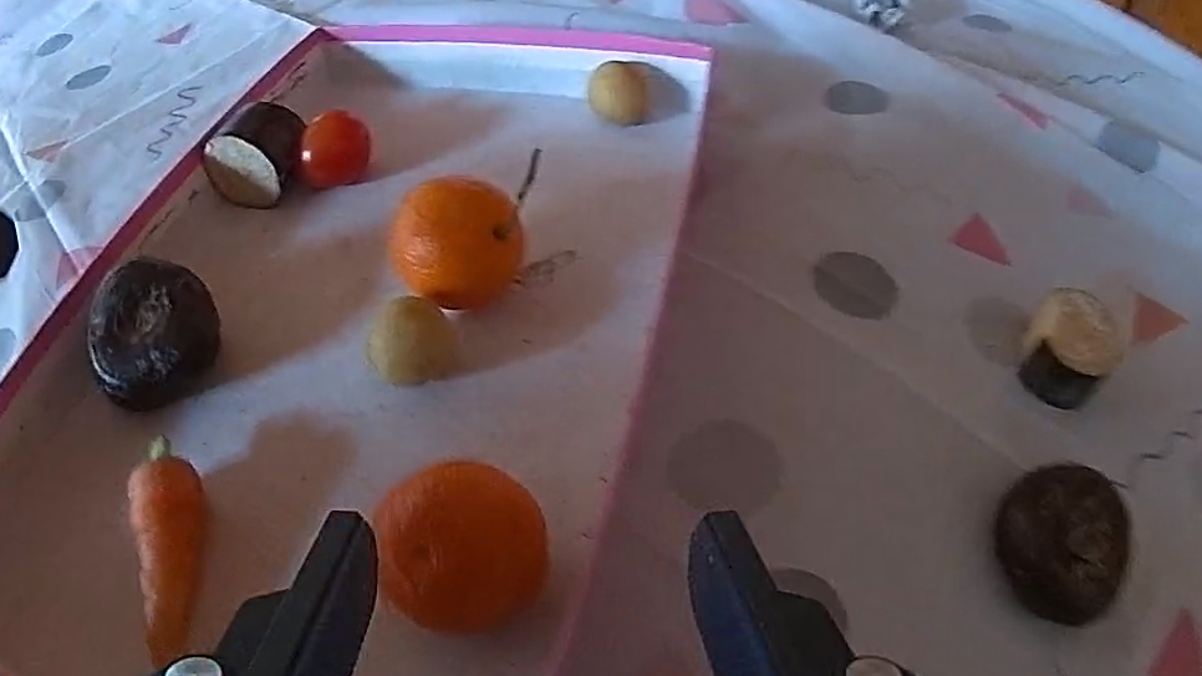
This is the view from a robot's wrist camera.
[request] Hey, can you tell me if the brown round fruit at (412, 345) is narrower than 0.4 inches?
a. Yes b. No
[reply] b.
[request] What vertical direction in the picture is the pink-rimmed tray at (19, 547) from the brown round fruit at (412, 345), up or down?
a. down b. up
[reply] a.
[request] In the picture, is the pink-rimmed tray at (19, 547) further left or further right than the orange at (461, 535)?
a. right b. left
[reply] b.
[request] Imagine someone sliding the brown round fruit at (412, 345) over to the carrot. Right or left, in the image?
a. right b. left
[reply] b.
[request] Ignoring horizontal offset, is the brown round fruit at (412, 345) down or up from the orange at (461, 535) in the frame?
a. down b. up
[reply] b.
